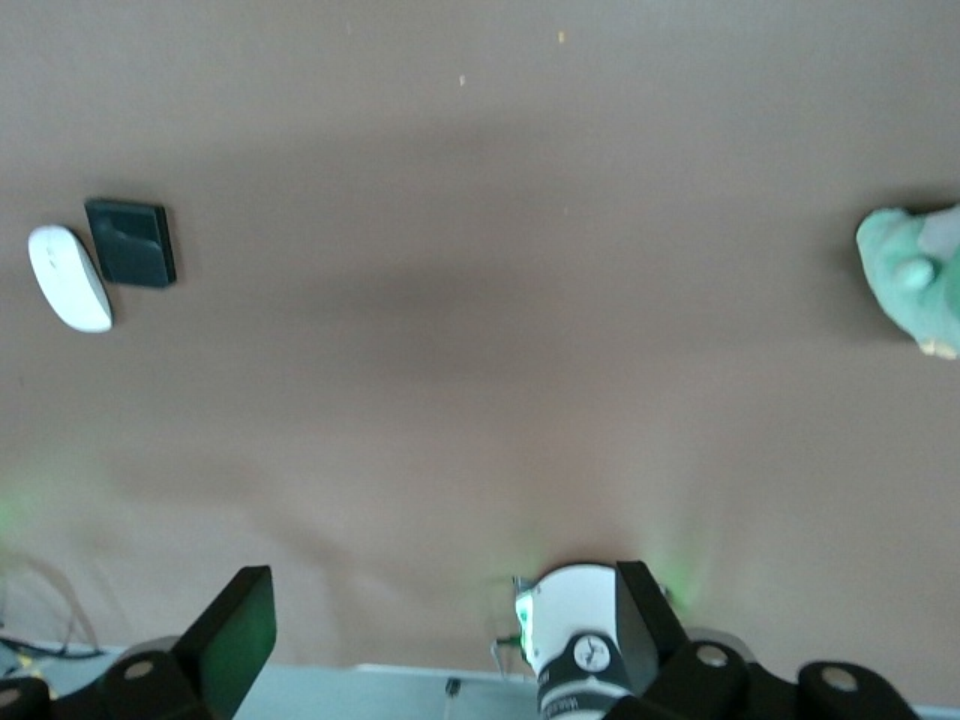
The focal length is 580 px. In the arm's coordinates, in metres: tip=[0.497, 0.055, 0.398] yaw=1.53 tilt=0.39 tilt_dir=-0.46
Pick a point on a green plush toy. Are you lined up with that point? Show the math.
Green plush toy: at (908, 251)
Where the gripper would land: (539, 228)
Gap right in the picture ≈ 0.271 m
Gap up in the picture ≈ 0.008 m (as if seen from straight overhead; perspective puts the point's pixel below the landing spot)
Picture right, in the arm's axes = (cos(yaw), sin(yaw)) = (cos(1.53), sin(1.53)) = (0.041, 0.999)
Picture up, in the arm's axes = (-sin(yaw), cos(yaw)) = (-0.999, 0.041)
Move = gap right * picture right + gap up * picture up = 0.271 * (0.041, 0.999) + 0.008 * (-0.999, 0.041) = (0.003, 0.271) m
Target = tip + move = (0.497, 0.055) + (0.003, 0.271) = (0.500, 0.326) m
Length of the move = sqrt(0.003^2 + 0.271^2) = 0.271 m
Lined up (within 0.02 m)? 0.271 >= 0.02, so no
